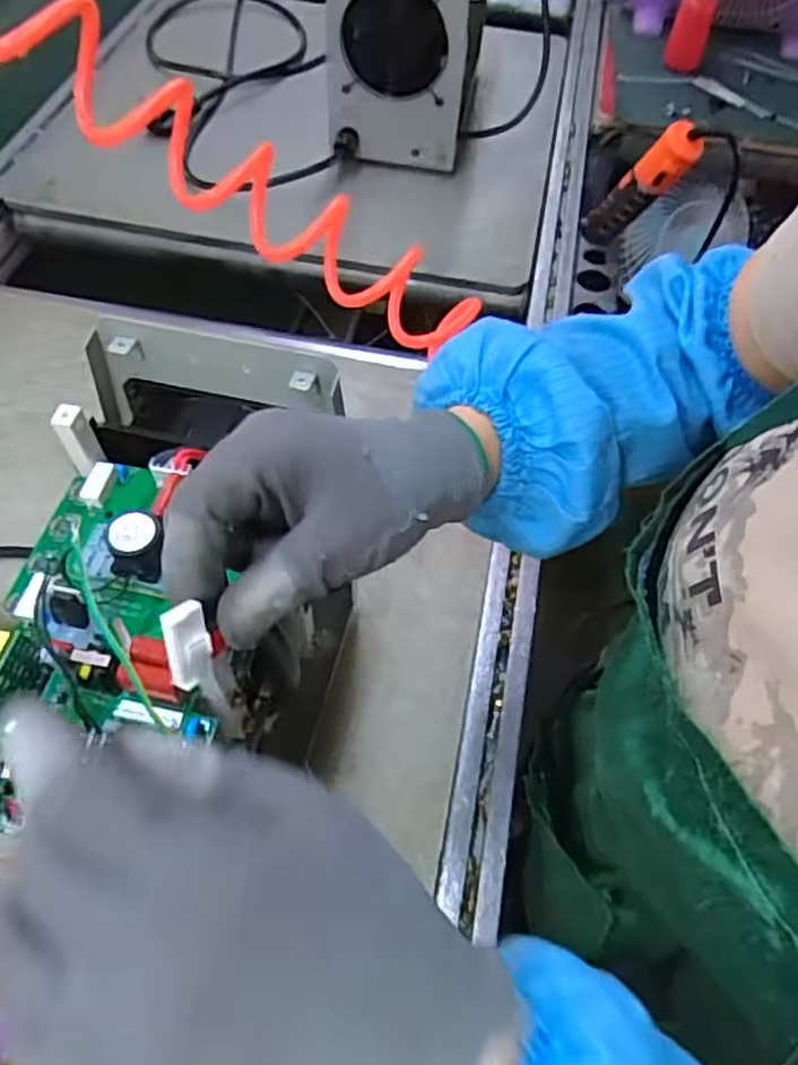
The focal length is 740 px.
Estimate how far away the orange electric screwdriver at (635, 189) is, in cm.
79.4
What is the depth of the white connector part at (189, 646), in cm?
25.8
